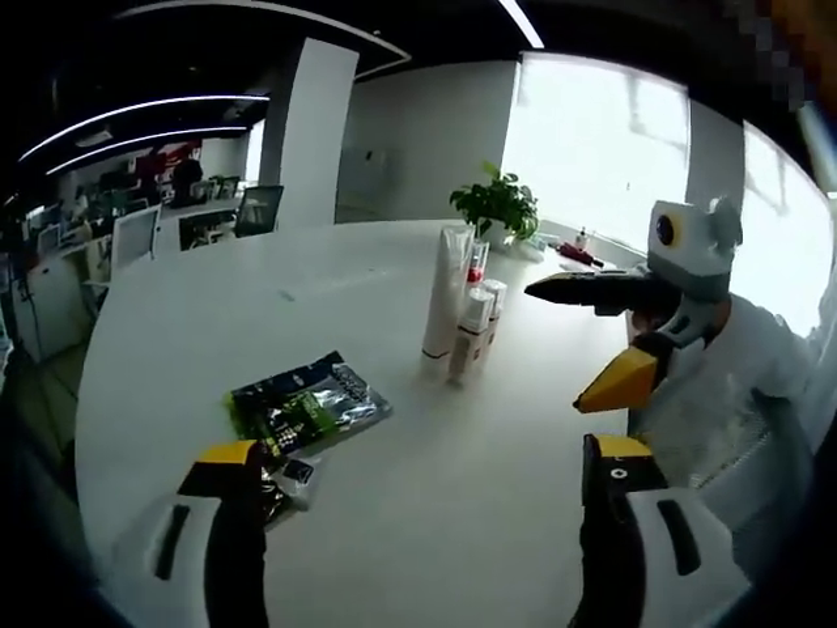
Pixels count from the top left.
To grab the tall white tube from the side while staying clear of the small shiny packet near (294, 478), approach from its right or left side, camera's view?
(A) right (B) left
(A) right
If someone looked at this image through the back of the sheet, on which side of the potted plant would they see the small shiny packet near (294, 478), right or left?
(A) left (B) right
(B) right
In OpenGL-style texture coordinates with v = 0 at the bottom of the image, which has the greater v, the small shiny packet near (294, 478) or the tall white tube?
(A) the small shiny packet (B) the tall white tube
(B) the tall white tube
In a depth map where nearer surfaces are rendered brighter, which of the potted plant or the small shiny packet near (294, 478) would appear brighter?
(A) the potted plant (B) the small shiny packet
(B) the small shiny packet
